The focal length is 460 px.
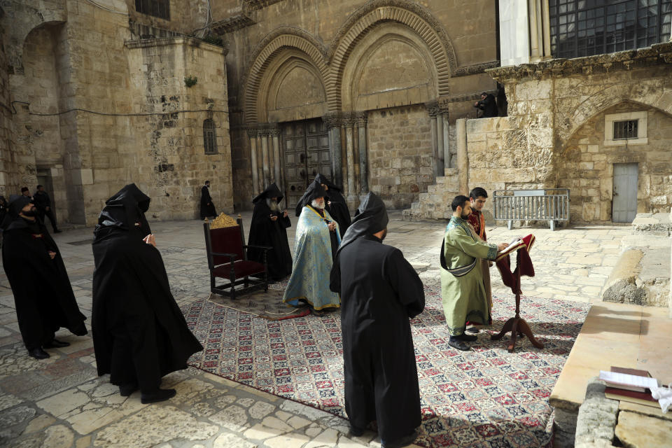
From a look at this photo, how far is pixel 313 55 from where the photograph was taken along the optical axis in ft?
50.6

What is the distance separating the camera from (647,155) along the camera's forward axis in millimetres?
9984

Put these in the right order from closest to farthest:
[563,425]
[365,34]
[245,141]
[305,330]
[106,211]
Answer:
[563,425] → [106,211] → [305,330] → [365,34] → [245,141]

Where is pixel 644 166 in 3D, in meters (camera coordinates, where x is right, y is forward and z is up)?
(6.70, 10.05, 1.24)

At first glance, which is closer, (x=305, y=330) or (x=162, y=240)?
(x=305, y=330)

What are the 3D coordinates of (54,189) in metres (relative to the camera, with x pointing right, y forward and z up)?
(-9.07, 14.93, 1.12)

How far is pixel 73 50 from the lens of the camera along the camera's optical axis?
14.3 metres

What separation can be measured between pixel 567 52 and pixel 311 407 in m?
10.5

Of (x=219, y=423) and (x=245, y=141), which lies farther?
(x=245, y=141)

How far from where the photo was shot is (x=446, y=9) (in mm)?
12852

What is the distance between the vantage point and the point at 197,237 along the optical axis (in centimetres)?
1179

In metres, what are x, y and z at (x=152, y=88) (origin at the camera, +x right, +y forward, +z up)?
(-6.19, 15.60, 4.57)

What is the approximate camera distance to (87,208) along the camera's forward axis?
14875mm

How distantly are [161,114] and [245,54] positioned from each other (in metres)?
3.91

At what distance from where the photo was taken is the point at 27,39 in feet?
46.6

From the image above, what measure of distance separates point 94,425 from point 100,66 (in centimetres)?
1471

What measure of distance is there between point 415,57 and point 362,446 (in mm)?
13024

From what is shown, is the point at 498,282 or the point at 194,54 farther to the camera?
the point at 194,54

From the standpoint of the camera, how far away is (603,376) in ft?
8.79

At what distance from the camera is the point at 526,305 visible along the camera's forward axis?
5359 millimetres

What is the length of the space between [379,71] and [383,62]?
12.3 inches

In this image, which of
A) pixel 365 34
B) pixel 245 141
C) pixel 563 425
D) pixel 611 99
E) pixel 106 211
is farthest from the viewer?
pixel 245 141

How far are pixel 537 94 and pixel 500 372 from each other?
840 cm
